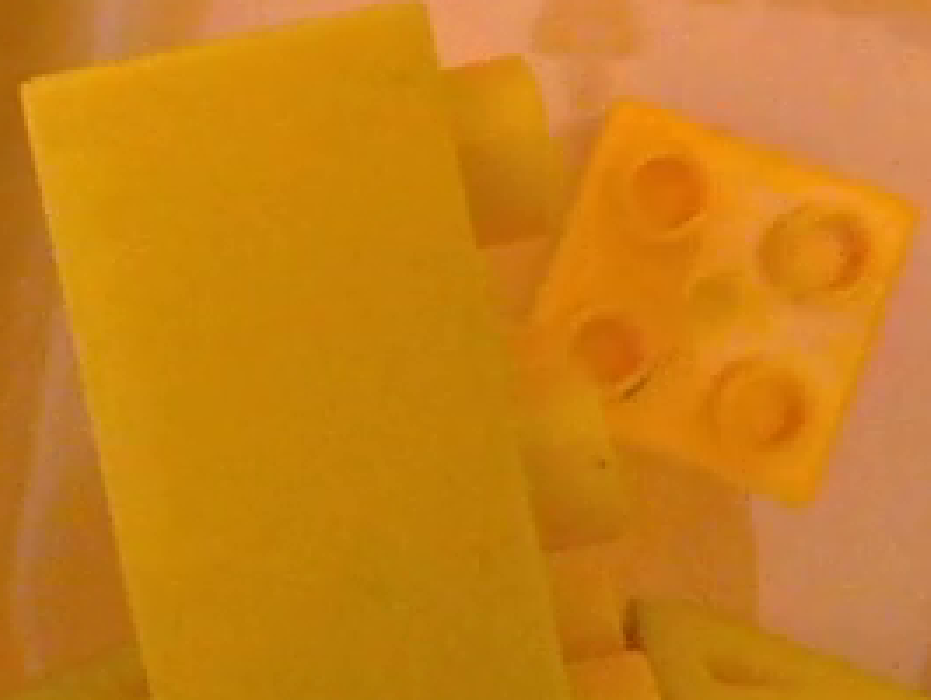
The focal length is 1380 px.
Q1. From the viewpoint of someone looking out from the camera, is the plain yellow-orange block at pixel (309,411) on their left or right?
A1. Left

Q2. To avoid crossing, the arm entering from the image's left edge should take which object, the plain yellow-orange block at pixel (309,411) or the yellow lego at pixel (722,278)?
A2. The plain yellow-orange block

